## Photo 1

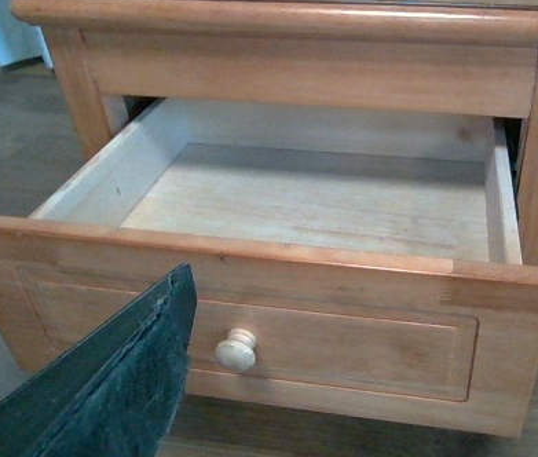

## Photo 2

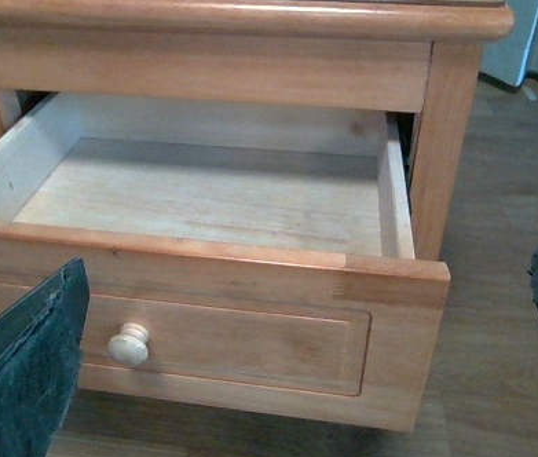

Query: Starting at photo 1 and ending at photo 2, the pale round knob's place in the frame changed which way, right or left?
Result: left
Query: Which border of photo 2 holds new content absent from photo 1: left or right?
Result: right
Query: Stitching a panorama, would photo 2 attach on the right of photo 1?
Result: yes
